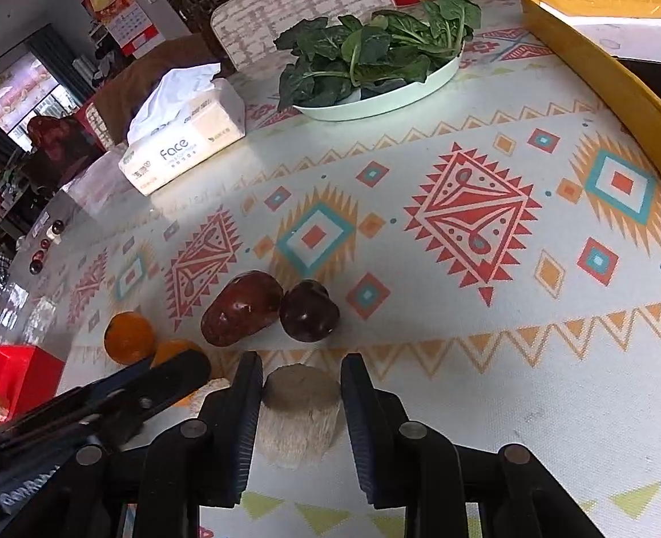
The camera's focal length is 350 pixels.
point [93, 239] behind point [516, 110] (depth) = 18.3 cm
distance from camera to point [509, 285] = 14.1 cm
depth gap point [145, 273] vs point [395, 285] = 10.5 cm
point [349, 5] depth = 61.9 cm
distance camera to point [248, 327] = 16.8 cm
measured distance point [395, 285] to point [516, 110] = 15.7 cm
